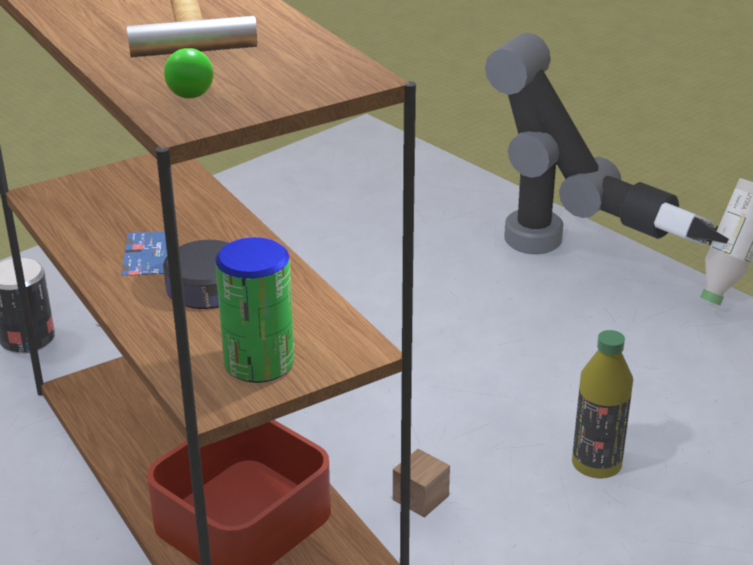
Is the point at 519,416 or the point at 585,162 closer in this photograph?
the point at 519,416

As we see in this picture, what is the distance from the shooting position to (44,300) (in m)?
1.711

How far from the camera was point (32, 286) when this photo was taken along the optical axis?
168.3 centimetres

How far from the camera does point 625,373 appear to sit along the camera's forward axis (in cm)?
145.4

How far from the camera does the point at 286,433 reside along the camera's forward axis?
4.770 feet

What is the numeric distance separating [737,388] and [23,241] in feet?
6.792

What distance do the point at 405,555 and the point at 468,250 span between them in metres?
0.687

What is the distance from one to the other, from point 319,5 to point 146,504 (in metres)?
3.331

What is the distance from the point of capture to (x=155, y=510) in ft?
4.586

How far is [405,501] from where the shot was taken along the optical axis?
4.321 ft

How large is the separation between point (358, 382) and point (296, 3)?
3.552 metres

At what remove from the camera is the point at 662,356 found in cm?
172.1

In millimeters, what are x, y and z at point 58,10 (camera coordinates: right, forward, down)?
(-299, 1212, -255)

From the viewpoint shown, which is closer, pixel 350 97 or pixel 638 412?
pixel 350 97

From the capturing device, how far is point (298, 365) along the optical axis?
121.3cm

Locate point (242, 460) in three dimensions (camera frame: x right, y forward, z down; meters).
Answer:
(-0.157, 1.518, 0.209)

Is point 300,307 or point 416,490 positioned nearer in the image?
point 300,307
